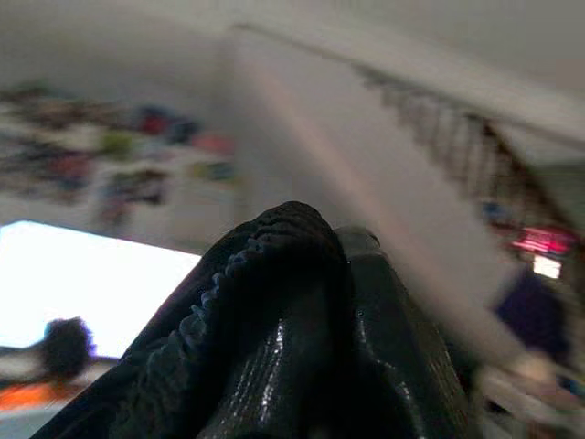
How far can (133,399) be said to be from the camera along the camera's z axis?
0.234ft

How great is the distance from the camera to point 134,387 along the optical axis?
0.237 ft

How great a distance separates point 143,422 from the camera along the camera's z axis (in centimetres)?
6.9

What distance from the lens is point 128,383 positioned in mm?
73
